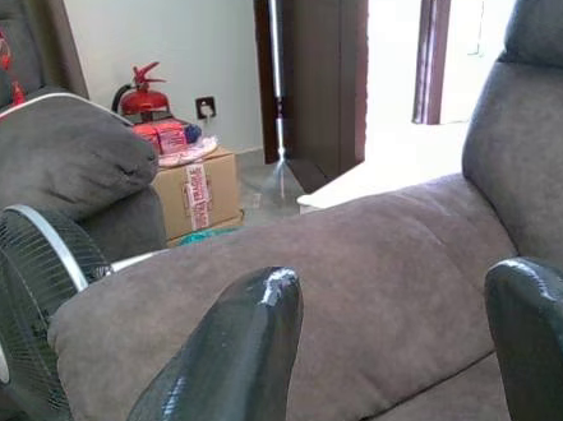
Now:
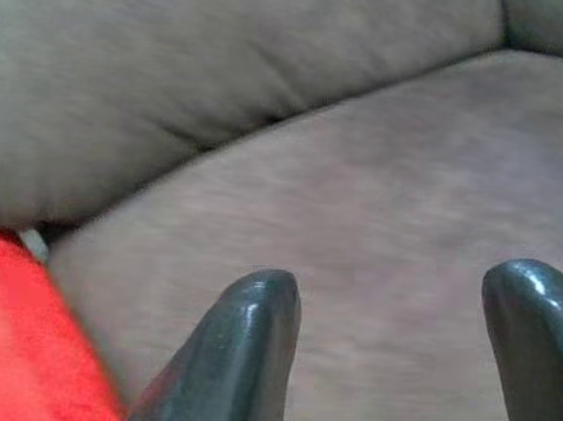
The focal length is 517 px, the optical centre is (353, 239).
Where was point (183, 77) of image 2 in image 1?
[310, 405]
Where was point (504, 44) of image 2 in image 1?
hidden
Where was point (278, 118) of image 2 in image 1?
[368, 417]
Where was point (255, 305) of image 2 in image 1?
on the gripper
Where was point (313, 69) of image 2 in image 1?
[398, 379]
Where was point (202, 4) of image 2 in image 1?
[324, 343]
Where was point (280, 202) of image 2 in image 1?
out of view
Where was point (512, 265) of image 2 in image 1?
on the gripper
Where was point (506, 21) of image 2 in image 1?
hidden
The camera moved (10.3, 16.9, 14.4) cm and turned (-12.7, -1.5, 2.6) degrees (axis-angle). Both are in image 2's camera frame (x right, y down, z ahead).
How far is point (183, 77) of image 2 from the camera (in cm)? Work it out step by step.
Same point in image 1: (310, 405)
Lens distortion: small
Without the rotation = (310, 405) rotated by (12.7, 1.5, -2.6) degrees = (330, 286)
Shift in y = 286 - 77 = 209 px
Pixels from centre = 286 - 239 = 47 px
Depth = (focal length * move down - pixels from centre * move ahead) / shift = (517 * 16.9 - 47 * 14.4) / 209 = (8737.3 - 676.8) / 209 = 8060.5 / 209 = 38.6 cm
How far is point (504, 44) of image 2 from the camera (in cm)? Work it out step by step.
Same point in image 1: hidden, so can't triangulate
Estimated depth ~ 57.3 cm
